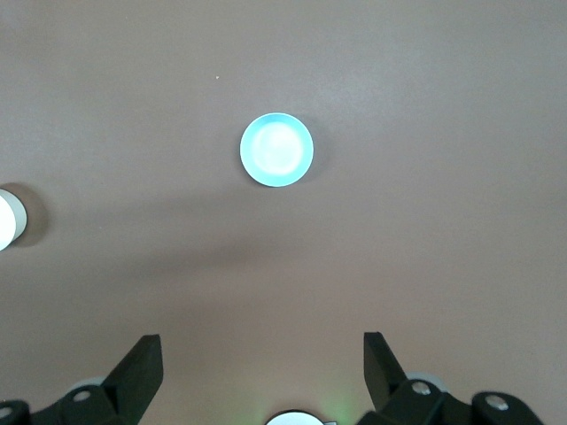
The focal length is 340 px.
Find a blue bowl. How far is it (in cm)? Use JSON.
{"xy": [276, 149], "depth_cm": 60.2}
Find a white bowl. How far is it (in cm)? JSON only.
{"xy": [7, 220], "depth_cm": 56.6}
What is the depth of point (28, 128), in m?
0.591
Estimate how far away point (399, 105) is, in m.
0.589
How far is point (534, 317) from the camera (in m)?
0.676
